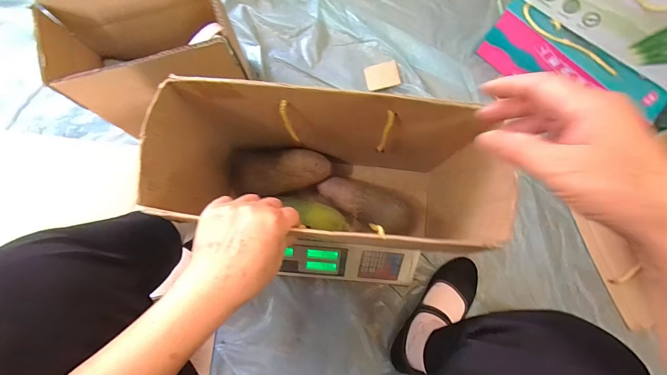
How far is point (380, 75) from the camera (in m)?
0.736
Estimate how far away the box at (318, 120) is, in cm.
45.9
